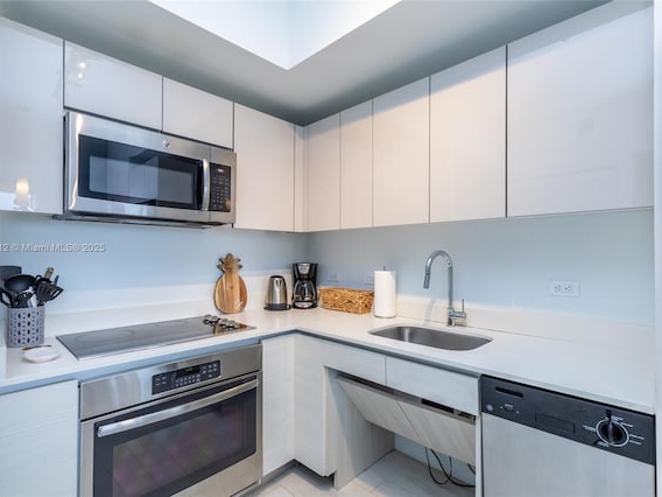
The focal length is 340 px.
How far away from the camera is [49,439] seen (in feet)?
3.63

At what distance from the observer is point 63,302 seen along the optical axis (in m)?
1.61

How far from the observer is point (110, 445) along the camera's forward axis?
1.23m

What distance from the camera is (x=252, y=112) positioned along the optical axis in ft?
6.63

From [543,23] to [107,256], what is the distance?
2265mm

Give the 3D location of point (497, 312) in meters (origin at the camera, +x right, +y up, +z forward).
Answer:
(0.83, -0.32, 1.72)

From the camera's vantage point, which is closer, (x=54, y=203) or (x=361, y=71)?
(x=54, y=203)

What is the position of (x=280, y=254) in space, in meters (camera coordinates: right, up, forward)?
(-0.37, -0.05, 2.53)

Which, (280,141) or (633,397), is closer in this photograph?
(633,397)

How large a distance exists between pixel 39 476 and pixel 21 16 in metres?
1.75

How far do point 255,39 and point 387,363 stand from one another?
62.3 inches

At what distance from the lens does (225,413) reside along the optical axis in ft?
5.05

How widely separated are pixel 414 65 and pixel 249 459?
2.08 metres

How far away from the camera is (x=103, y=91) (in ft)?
4.80

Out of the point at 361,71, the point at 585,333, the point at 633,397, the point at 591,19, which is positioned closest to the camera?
the point at 633,397

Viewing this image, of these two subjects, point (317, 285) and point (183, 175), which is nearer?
point (183, 175)

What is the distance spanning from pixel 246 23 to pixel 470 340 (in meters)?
1.81

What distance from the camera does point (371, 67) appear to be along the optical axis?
1.74 meters

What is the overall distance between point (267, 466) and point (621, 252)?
1.85 meters

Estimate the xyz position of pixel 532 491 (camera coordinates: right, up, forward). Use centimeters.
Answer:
(63, -76, 108)

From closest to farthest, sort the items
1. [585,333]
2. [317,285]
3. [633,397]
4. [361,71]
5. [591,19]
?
[633,397]
[591,19]
[585,333]
[361,71]
[317,285]

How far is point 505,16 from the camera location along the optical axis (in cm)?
140

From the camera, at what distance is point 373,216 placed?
1887 mm
